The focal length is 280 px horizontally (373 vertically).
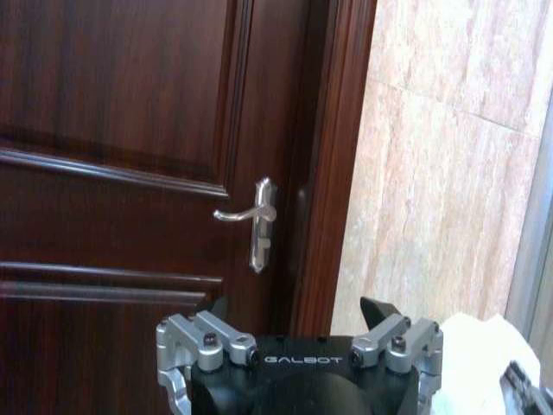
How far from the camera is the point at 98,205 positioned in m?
0.477

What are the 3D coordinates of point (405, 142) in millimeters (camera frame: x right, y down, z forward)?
(239, -97, 537)

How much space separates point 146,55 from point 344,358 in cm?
50.0

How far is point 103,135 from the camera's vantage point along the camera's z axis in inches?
18.50

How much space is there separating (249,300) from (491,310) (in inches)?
22.78

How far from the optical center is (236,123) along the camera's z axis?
20.97 inches

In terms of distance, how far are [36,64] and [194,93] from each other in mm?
237

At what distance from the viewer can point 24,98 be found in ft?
1.421

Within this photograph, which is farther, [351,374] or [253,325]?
[253,325]

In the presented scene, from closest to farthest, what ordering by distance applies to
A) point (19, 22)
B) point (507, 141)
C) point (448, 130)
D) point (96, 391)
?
point (19, 22), point (96, 391), point (448, 130), point (507, 141)

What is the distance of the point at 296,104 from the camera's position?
55.9cm

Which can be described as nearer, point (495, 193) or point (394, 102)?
point (394, 102)

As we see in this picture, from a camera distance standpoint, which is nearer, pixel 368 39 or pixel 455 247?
pixel 368 39

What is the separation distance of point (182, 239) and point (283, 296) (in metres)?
0.210

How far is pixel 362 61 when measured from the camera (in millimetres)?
471

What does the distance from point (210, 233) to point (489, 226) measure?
616 millimetres

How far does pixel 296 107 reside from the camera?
558mm

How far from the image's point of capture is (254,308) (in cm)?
58.2

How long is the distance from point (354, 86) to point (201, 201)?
0.315m

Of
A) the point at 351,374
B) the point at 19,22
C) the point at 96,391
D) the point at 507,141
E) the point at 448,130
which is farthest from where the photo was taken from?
the point at 507,141

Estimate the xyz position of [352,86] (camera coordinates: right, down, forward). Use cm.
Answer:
(11.9, -15.6, 47.3)

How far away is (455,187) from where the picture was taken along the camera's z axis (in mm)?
588

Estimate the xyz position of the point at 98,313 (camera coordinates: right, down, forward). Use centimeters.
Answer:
(-33.0, 14.0, 49.7)
